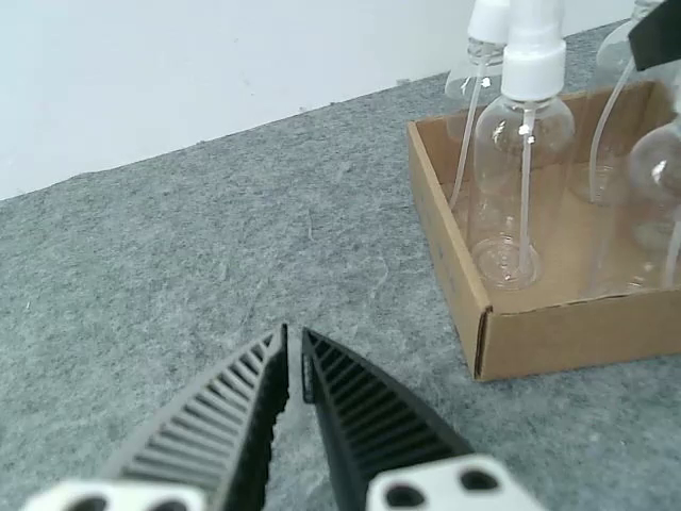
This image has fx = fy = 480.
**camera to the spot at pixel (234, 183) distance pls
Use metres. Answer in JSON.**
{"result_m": 0.375}

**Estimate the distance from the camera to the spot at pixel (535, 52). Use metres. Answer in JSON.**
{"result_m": 0.176}

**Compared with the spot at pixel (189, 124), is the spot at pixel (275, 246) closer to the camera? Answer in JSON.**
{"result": true}

